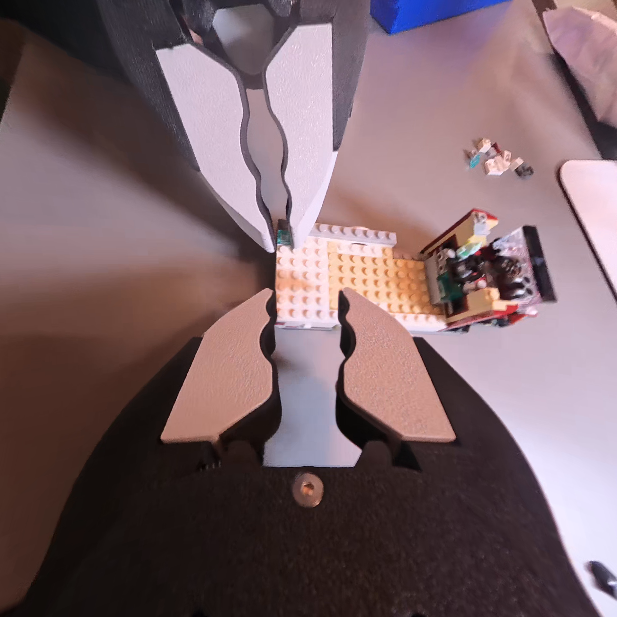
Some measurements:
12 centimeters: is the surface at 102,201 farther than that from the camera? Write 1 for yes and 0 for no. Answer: 1
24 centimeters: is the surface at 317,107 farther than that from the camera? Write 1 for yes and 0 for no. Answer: 0
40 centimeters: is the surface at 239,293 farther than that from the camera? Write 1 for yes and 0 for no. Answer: 0
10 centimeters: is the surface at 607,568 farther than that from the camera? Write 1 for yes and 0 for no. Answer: 1
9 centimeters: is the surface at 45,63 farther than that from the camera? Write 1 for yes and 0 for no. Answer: 1
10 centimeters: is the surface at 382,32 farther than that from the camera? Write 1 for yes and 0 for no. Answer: 1
